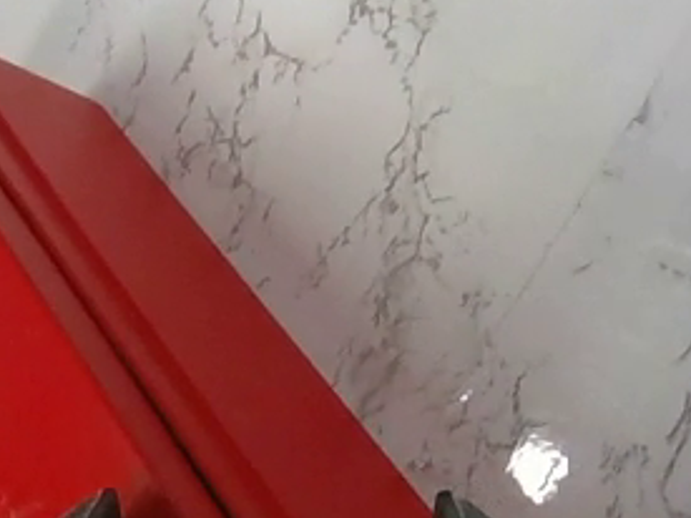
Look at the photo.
### the depth at the surface at (x=164, y=124) (inches)?
I'd say 10.6 inches.

### Which one is farther, camera-wise: the surface at (x=544, y=323) or the surface at (x=69, y=26)?
The surface at (x=69, y=26) is the farther one.

### the depth at the surface at (x=76, y=428) (inches)?
It's 6.1 inches away.

